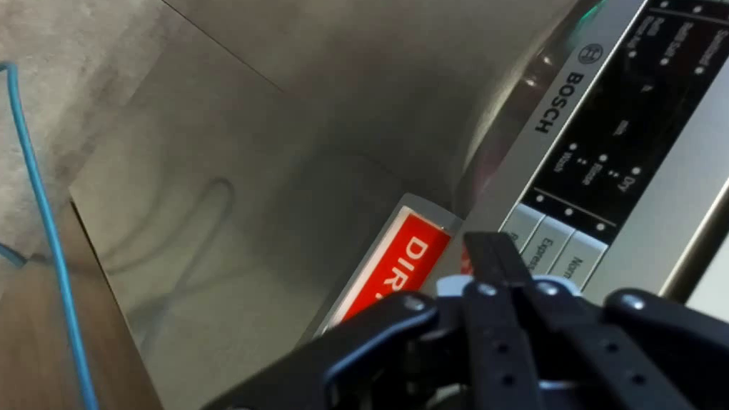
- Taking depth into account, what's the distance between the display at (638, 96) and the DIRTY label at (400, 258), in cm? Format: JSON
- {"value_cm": 14.3}
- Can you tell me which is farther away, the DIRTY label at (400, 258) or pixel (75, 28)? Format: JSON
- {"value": "pixel (75, 28)"}
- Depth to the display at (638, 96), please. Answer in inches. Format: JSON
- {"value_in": 9.1}
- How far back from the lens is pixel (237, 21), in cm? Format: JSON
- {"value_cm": 61.0}
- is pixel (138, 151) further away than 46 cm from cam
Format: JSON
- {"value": true}
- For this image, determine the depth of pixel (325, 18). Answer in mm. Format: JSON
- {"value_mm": 470}
